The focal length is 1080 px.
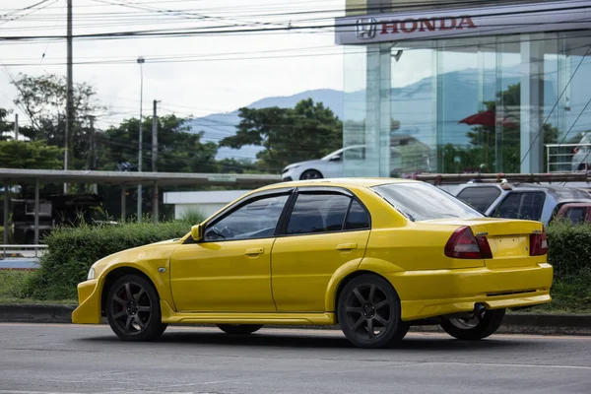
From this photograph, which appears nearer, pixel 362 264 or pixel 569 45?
pixel 362 264

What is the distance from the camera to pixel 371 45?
125 ft

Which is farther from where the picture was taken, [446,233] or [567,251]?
[567,251]

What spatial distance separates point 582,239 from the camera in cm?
1284

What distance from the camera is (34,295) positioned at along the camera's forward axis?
51.8 feet

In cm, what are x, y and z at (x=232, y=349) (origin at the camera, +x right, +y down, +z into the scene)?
(-59, 144, 1027)

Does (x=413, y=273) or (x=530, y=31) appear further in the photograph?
(x=530, y=31)

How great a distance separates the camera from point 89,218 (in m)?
46.3

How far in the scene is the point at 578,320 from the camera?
37.5 feet

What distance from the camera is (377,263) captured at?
9.47 metres

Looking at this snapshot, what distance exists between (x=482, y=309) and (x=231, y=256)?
8.39 feet

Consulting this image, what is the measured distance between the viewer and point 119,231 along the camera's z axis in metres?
15.9

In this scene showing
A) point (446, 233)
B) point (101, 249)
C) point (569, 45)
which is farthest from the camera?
point (569, 45)

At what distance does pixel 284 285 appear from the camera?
397 inches

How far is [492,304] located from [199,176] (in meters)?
37.0

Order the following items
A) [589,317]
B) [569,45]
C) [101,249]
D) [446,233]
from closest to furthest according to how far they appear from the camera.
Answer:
1. [446,233]
2. [589,317]
3. [101,249]
4. [569,45]

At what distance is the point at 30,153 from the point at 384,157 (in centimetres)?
3379

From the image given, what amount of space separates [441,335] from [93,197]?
38.4 metres

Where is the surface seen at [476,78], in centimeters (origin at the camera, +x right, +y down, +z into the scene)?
(608, -399, 3644)

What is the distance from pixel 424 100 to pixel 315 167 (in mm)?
4535

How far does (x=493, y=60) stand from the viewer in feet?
119

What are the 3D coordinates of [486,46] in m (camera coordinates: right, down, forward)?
(6.36, -5.01, 36.16)

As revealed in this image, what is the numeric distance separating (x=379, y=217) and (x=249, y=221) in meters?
1.52
